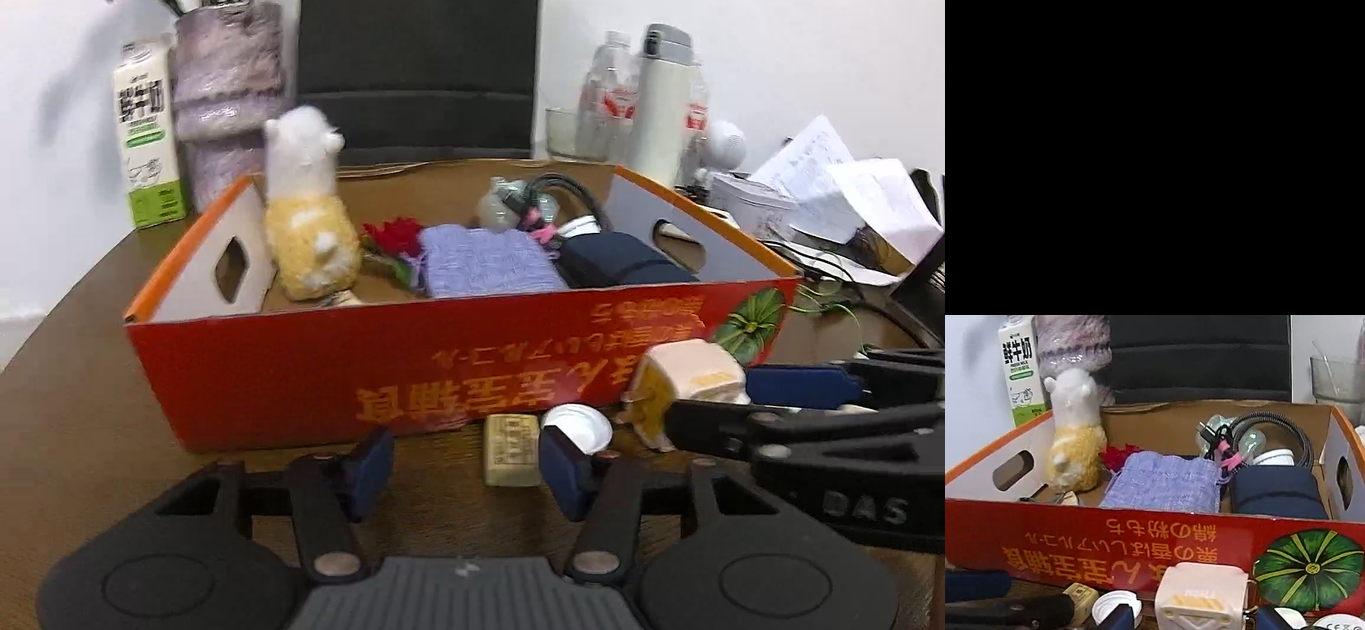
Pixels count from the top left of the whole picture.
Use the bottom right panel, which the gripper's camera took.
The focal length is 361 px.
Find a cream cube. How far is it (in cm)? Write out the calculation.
Pixel: (1200, 613)
Edge pixels: (1155, 607), (1242, 614)
Size in pixels = sqrt((1242 - 1155)^2 + (614 - 607)^2) = 87 px
True size ≈ 4.2 cm
Distance from the camera = focal length * true size / size in pixels = 361 * 4.2 / 87 = 17.4 cm
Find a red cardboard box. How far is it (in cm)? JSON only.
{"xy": [1098, 546], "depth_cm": 19.9}
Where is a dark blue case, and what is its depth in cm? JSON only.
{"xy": [1275, 490], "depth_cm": 24.9}
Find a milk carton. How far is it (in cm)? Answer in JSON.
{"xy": [1021, 371], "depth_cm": 53.0}
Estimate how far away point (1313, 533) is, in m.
0.165
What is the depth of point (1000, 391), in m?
0.678
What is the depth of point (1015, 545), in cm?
21.7
